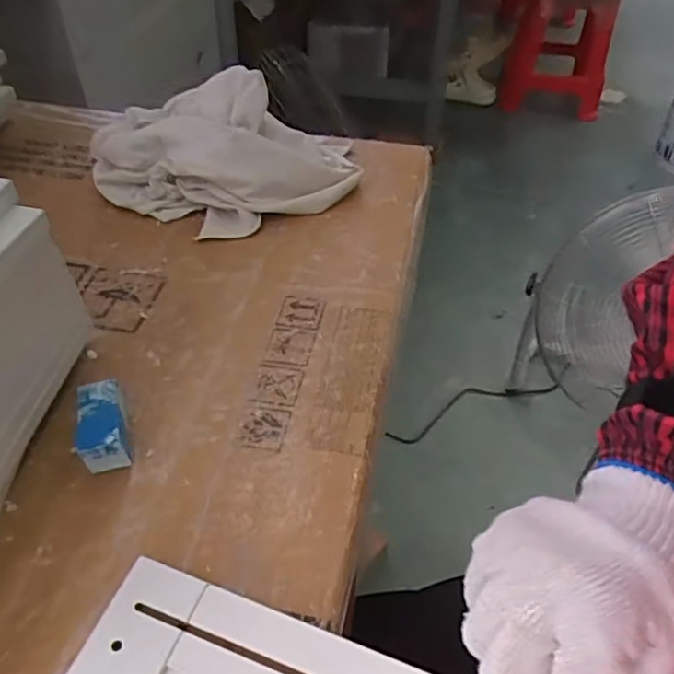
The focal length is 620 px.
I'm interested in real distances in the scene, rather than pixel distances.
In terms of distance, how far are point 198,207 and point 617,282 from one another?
0.929 meters

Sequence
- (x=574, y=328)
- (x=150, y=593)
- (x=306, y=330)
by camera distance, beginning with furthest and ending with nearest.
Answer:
(x=574, y=328)
(x=306, y=330)
(x=150, y=593)

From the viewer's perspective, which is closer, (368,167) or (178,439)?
(178,439)

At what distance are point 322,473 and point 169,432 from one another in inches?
4.00

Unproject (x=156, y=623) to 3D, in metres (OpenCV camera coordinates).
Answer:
(-0.086, 0.137, 0.297)

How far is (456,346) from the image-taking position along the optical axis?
5.018 feet

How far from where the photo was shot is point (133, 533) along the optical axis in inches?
13.62

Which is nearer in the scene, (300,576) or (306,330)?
(300,576)

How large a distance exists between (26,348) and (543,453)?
1169 mm

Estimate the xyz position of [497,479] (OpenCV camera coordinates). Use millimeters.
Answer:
(334, 295, 1292)

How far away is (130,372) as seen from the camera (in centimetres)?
42.6

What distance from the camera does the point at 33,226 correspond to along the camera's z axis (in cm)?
34.1

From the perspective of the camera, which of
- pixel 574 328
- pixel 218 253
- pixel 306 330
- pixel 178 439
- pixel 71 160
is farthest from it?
pixel 574 328

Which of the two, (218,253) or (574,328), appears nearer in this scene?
(218,253)

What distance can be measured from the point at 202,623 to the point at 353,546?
3.50 inches

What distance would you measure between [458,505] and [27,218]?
1.085 m

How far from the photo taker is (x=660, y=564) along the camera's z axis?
257mm

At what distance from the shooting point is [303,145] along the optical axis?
584 millimetres

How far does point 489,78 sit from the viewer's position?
2503mm

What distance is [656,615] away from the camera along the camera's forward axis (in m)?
0.244

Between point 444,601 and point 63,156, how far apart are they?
1.693 ft

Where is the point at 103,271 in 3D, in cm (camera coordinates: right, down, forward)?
(-18.6, -5.2, 49.5)

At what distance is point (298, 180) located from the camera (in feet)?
1.783
